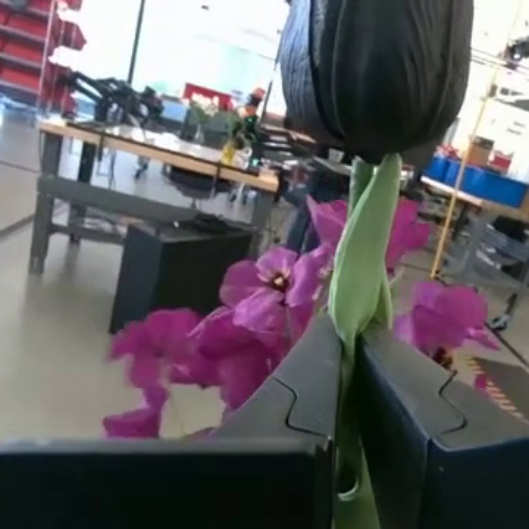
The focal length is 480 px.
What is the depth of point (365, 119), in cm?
8.6
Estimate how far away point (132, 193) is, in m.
2.727
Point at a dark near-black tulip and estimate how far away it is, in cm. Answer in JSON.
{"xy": [375, 53], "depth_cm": 8.2}
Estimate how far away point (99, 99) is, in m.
2.717
